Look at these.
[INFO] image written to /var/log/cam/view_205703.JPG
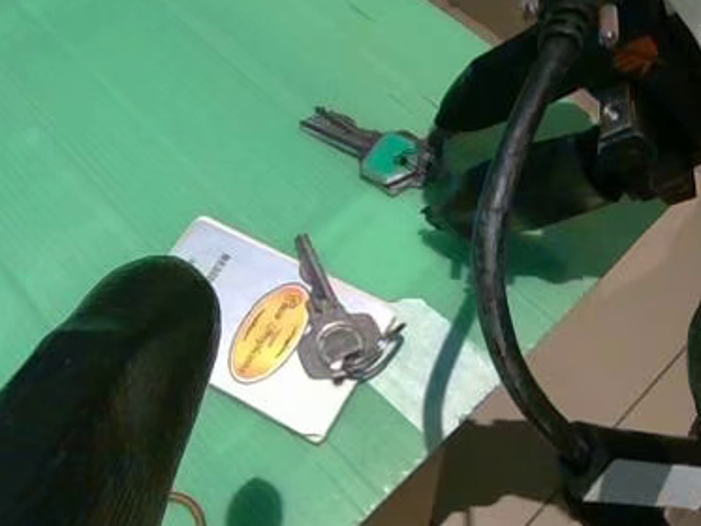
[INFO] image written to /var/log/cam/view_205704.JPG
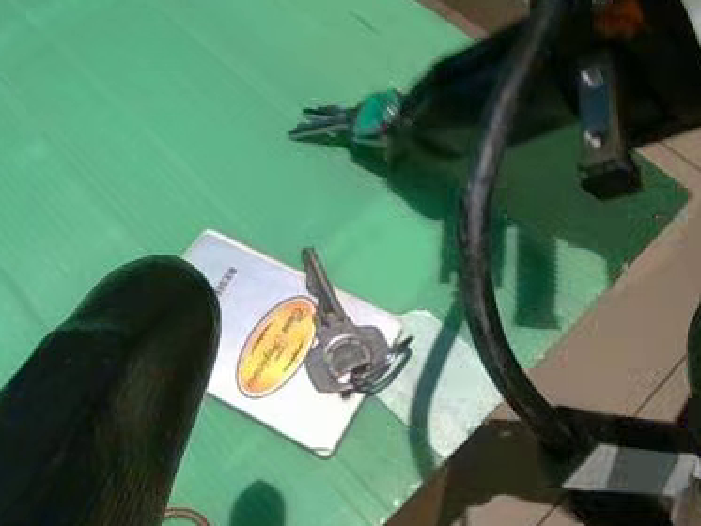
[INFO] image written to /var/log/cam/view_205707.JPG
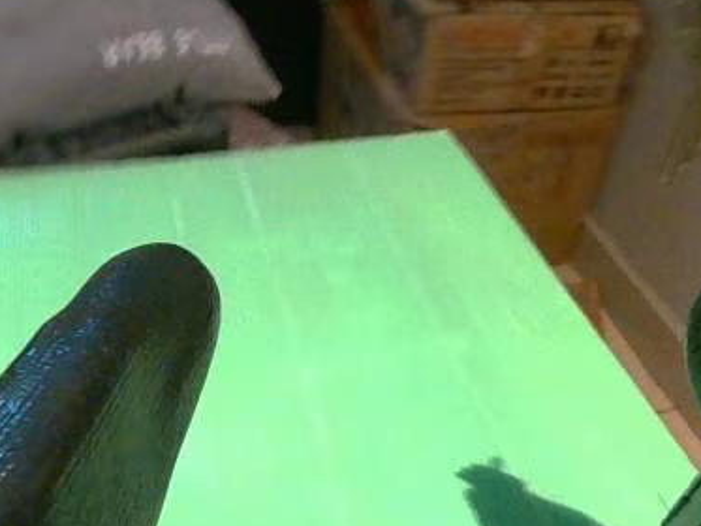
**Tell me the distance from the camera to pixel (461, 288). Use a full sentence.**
The picture puts pixel (461, 288) at a depth of 42 cm.

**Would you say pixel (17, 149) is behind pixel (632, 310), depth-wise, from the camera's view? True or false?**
false

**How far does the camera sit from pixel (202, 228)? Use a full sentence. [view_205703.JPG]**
Looking through the camera, pixel (202, 228) is about 28 cm away.

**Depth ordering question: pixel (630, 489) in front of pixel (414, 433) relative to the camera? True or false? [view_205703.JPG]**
true

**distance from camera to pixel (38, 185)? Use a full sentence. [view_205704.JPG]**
The estimated depth of pixel (38, 185) from the camera is 29 cm.

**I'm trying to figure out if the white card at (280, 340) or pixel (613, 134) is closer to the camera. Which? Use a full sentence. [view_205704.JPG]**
Depth-wise, of the white card at (280, 340) and pixel (613, 134), the nearer is pixel (613, 134).

